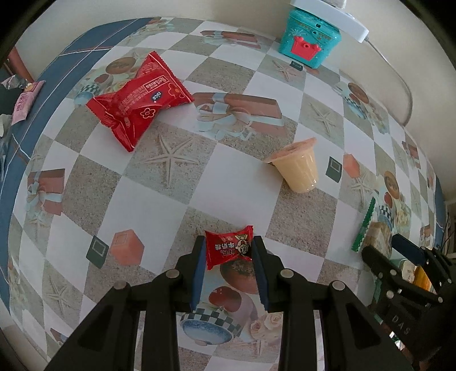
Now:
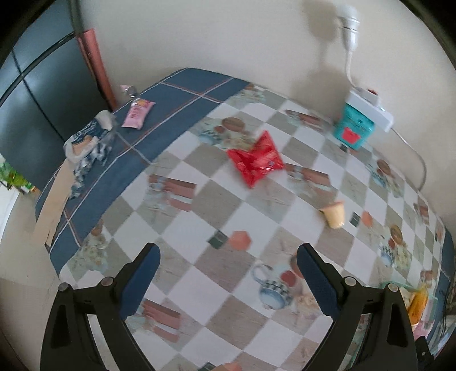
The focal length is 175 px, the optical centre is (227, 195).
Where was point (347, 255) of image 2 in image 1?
[329, 233]
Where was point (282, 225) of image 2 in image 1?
[194, 205]
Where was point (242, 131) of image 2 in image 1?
[130, 69]
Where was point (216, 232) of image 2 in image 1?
[92, 241]
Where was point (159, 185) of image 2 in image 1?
[35, 185]
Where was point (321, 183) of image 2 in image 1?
[264, 115]
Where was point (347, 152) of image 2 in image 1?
[303, 71]
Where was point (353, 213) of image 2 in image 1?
[331, 159]
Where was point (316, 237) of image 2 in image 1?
[267, 216]
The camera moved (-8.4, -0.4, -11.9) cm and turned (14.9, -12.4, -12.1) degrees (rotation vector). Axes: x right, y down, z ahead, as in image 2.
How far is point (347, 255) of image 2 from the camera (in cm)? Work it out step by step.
Same point in image 1: (329, 233)
Lens distortion: too large to triangulate
Depth ≈ 22.2 cm
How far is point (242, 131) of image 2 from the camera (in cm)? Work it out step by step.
Same point in image 1: (130, 69)
Lens distortion: too large to triangulate
Depth ≈ 33.6 cm
